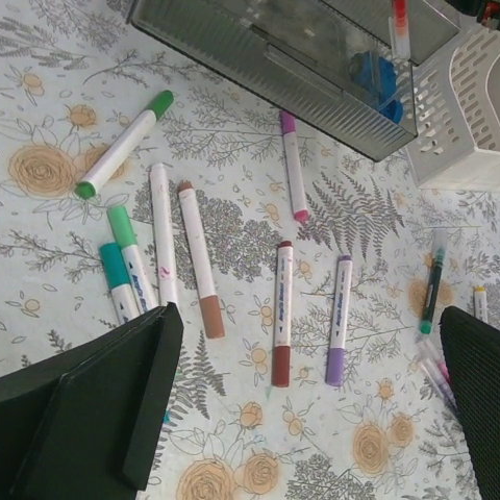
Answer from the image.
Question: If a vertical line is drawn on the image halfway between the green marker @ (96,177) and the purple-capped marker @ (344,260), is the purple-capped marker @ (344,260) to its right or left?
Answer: Right.

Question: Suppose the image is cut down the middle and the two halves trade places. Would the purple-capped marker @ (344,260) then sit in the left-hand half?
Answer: Yes.

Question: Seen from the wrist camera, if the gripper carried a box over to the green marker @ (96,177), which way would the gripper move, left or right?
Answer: Left.

